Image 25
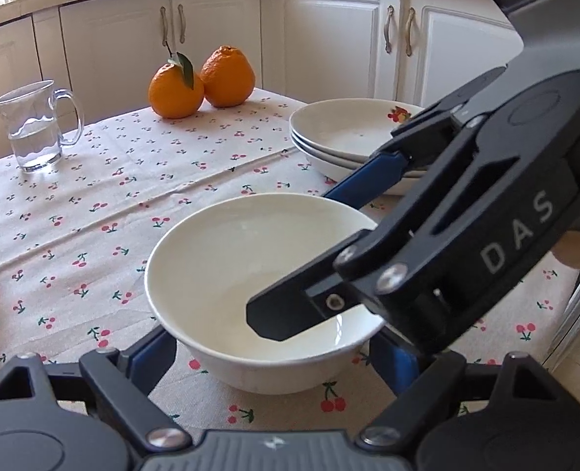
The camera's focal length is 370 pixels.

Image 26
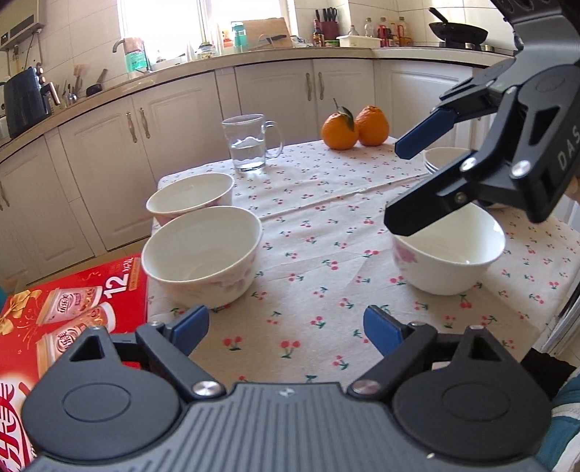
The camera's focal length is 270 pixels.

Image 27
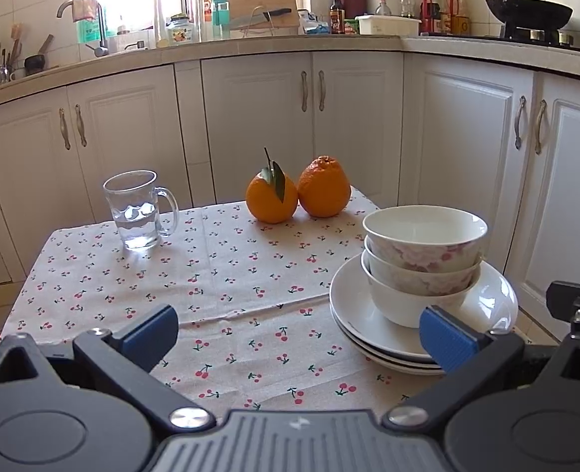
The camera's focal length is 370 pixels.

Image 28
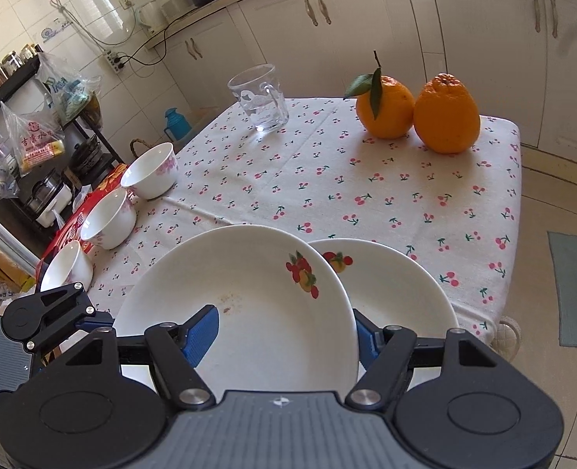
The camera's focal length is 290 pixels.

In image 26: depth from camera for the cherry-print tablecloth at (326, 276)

247 millimetres

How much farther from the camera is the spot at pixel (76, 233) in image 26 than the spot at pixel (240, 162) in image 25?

680 millimetres

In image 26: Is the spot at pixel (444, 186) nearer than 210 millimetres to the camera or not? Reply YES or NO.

YES

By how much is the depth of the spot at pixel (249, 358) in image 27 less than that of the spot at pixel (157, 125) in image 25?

128 millimetres

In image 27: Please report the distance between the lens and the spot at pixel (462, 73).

985 millimetres

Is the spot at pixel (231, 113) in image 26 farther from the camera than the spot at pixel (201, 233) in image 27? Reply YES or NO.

YES

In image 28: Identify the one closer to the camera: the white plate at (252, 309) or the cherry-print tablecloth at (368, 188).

the white plate

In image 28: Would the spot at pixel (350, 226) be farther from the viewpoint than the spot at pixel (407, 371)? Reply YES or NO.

YES

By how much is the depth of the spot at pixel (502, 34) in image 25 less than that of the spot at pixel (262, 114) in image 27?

559 millimetres

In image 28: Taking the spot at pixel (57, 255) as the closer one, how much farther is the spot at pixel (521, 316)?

206 millimetres

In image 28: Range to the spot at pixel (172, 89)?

1726 millimetres

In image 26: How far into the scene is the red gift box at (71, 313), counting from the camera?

258 millimetres

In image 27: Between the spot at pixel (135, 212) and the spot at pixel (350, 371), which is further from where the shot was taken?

the spot at pixel (135, 212)

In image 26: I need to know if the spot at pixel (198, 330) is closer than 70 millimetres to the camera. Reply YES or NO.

NO

